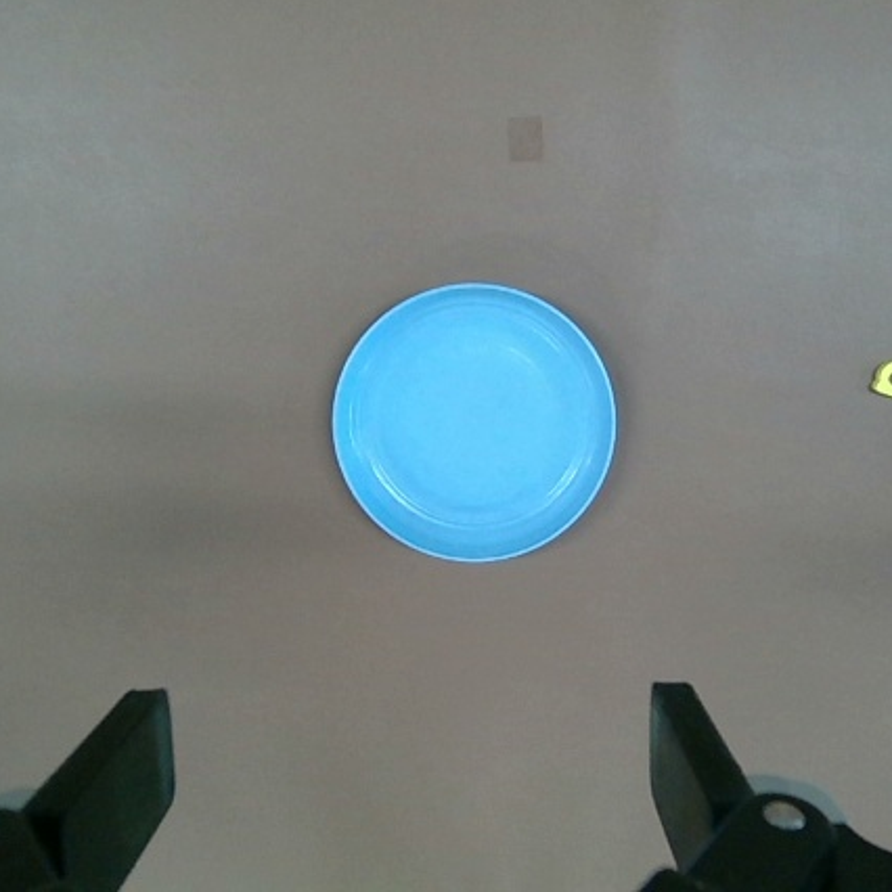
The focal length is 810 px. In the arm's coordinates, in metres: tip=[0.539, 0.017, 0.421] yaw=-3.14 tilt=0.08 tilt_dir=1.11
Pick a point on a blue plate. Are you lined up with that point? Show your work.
Blue plate: at (472, 421)
Where the gripper would land: (473, 391)
Offset right in the image ≈ -0.001 m
Offset up in the image ≈ -0.021 m
Image right, in the arm's axes = (cos(yaw), sin(yaw)) = (cos(-3.14), sin(-3.14)) = (-1.000, -0.002)
Image up, in the arm's axes = (-sin(yaw), cos(yaw)) = (0.002, -1.000)
Move = offset right × image right + offset up × image up = -0.001 × (-1.000, -0.002) + (-0.021) × (0.002, -1.000) = (0.001, 0.021) m
Goal = tip + move = (0.539, 0.017) + (0.001, 0.021) = (0.540, 0.038) m
Length of the move = √(0.001² + 0.021²) = 0.021 m
Lined up (within 0.02 m)? 0.021 ≥ 0.02, so no
